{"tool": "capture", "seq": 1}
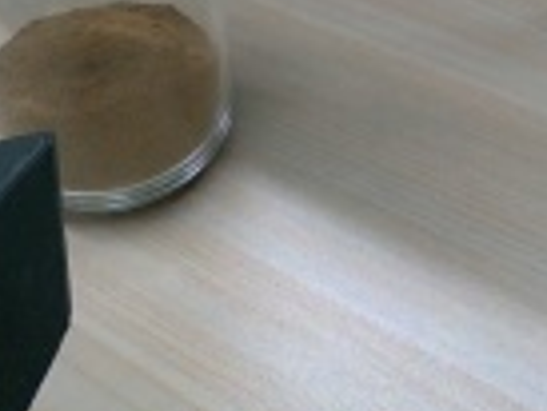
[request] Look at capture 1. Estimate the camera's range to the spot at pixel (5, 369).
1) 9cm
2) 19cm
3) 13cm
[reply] 1)
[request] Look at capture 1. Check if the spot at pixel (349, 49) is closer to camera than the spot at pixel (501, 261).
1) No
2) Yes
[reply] 1)
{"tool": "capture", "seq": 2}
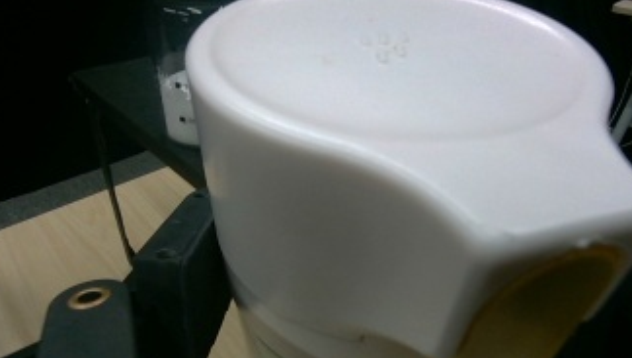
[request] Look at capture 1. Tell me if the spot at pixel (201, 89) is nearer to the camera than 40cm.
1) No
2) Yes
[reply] 2)
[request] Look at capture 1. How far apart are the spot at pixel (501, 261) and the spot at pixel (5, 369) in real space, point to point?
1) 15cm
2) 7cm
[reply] 1)
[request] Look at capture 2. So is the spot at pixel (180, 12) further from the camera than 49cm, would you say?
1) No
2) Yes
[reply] 1)
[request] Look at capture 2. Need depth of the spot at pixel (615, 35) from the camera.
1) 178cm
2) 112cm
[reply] 1)
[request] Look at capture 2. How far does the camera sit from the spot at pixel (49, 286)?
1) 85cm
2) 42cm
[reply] 2)
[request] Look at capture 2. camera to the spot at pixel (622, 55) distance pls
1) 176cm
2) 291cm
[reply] 1)
